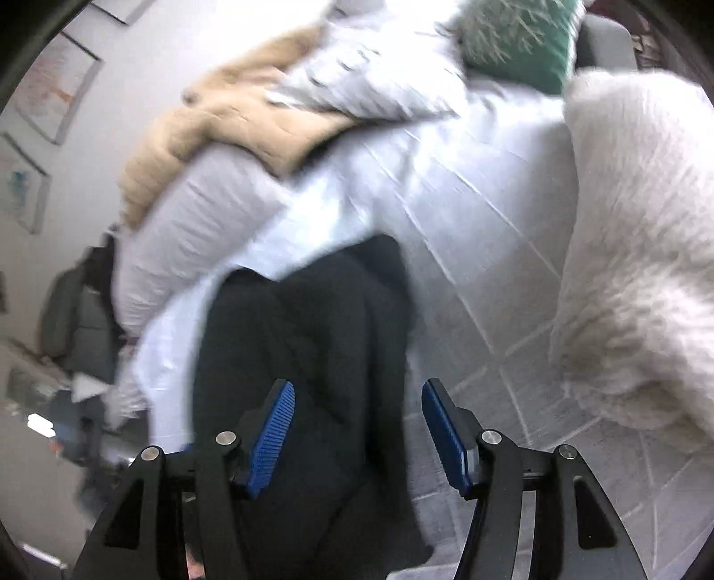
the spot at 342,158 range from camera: 48.7 cm
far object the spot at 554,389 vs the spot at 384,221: the spot at 384,221
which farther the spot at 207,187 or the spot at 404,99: the spot at 207,187
